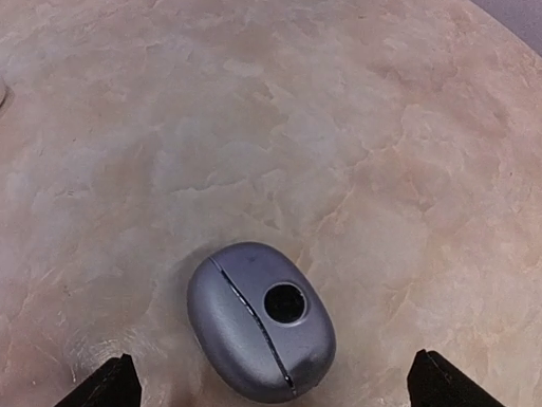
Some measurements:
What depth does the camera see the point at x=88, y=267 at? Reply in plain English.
The camera sees the point at x=88, y=267 at a depth of 15 centimeters.
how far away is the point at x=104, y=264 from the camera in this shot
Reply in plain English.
Measured from the camera, the point at x=104, y=264 is 15 centimeters away.
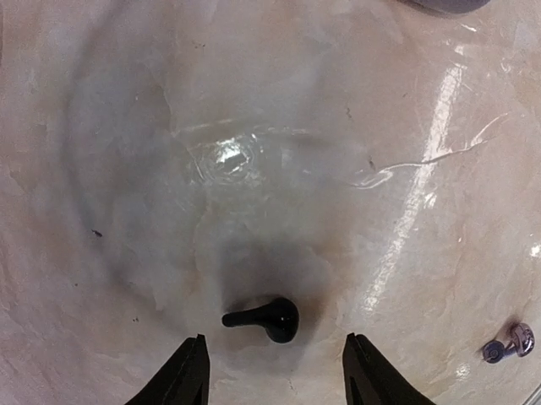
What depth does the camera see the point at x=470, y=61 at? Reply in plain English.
The camera sees the point at x=470, y=61 at a depth of 8 centimeters.
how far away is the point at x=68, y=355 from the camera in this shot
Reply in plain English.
Measured from the camera, the point at x=68, y=355 is 14 centimeters away.
